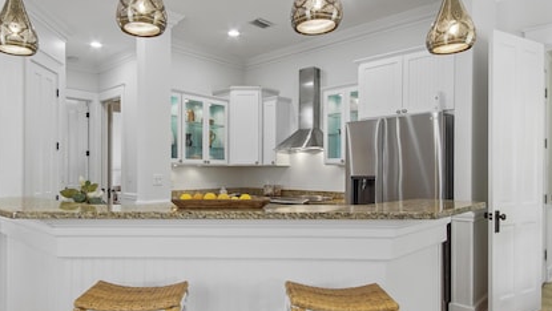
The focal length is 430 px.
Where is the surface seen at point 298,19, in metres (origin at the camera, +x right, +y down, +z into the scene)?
(0.11, -0.67, 2.10)

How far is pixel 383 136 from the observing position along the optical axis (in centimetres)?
413

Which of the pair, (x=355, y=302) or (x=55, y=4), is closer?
(x=355, y=302)

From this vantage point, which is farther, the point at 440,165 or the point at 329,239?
the point at 440,165

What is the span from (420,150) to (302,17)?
85.5 inches

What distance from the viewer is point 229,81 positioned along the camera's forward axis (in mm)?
6473

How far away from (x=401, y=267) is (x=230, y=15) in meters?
3.48

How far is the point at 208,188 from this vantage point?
6.14m

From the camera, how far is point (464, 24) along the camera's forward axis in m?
2.42

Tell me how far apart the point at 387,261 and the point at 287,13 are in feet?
11.2

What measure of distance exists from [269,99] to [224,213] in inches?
168

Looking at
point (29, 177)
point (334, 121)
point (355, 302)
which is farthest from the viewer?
point (334, 121)

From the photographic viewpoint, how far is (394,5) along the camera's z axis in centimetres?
460

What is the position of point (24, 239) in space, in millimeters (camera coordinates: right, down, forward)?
(-1389, 469, 2221)

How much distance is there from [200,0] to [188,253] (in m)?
3.07

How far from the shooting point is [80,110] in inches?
250

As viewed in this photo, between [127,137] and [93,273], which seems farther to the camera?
[127,137]

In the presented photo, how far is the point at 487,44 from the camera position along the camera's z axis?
387 cm

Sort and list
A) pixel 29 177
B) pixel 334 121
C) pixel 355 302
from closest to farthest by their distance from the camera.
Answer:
pixel 355 302, pixel 29 177, pixel 334 121

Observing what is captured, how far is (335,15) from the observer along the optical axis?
2.09 m

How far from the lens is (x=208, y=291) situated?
6.76 ft

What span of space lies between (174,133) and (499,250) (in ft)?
12.2

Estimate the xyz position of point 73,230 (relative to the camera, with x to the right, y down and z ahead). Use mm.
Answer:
(-968, 361, 1949)
